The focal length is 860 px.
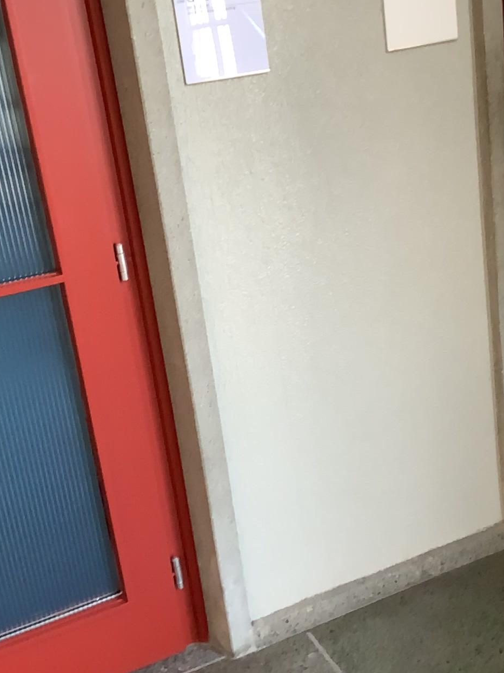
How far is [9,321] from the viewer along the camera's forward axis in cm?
200

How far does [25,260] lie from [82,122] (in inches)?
13.5

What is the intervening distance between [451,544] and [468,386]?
0.49 m

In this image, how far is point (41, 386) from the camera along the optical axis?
2066 mm

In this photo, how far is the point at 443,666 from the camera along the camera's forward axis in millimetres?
2224

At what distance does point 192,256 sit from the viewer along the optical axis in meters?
2.05

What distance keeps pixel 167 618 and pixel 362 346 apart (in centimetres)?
90

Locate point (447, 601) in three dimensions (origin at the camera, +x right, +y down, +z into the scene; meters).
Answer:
(0.54, 0.74, 2.45)

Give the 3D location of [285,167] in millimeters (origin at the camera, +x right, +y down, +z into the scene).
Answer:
(82, -415, 2099)

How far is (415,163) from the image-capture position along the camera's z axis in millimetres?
2247

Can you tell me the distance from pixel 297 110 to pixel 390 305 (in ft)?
1.95

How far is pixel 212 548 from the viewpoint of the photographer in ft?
7.55

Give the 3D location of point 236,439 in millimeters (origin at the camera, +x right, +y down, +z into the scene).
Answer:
(-40, 264, 2246)

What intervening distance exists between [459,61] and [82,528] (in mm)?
1548

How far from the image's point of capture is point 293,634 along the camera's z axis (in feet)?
7.93

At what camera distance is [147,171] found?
1967 millimetres

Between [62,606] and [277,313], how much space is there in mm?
927

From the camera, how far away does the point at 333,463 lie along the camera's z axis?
2388 mm
